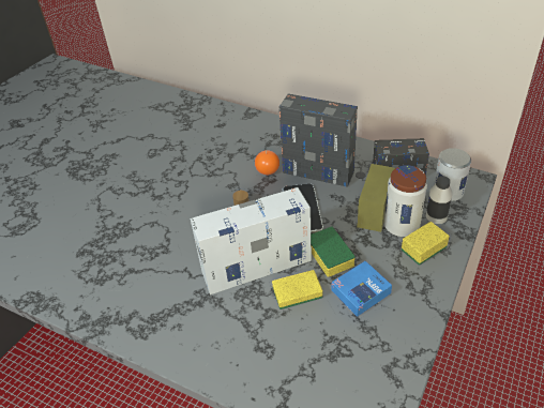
| 3D distance between the point at [259, 164] and the point at [303, 297] | 40.0 cm |
| the sponge seen at [331, 252] distance from lens | 114.7 cm |
| sensor-to-box seen at [318, 138] distance | 127.1 cm |
| the point at [303, 297] z-depth | 108.4 cm |
| direct distance the sponge seen at [331, 252]–the bottle seen at [439, 200] | 26.8 cm |
